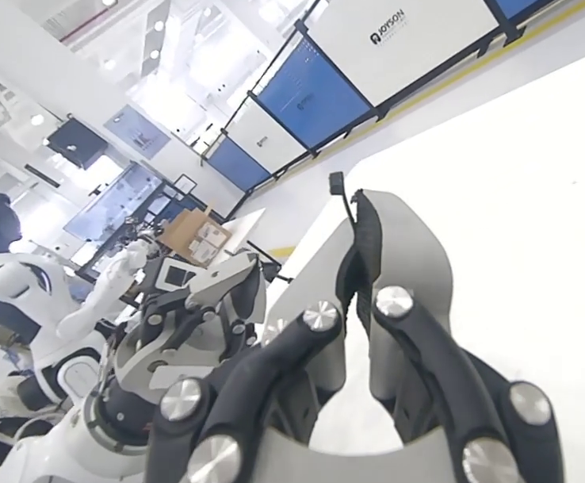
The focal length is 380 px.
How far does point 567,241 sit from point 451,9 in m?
2.510

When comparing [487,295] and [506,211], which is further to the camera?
[506,211]

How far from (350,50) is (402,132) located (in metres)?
0.915

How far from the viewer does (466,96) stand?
1960 mm

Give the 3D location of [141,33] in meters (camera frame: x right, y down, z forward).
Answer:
(-2.338, -3.369, 6.122)

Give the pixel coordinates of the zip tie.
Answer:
(335, 185)

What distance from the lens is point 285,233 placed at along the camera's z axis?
10.945 feet

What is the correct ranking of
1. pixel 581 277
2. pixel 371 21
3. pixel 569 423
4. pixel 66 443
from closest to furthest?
1. pixel 569 423
2. pixel 581 277
3. pixel 66 443
4. pixel 371 21

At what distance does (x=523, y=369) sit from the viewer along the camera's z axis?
0.728ft

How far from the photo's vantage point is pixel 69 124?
5056 millimetres

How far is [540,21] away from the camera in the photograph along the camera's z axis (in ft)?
5.715

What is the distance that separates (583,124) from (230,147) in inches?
197.40

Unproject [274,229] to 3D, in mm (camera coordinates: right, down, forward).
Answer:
(-117, -136, 3673)

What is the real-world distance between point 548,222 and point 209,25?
22.491ft

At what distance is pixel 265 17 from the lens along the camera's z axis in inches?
228.34

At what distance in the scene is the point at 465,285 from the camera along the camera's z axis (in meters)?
0.312

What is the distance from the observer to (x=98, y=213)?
481.3 centimetres

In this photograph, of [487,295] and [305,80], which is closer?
[487,295]
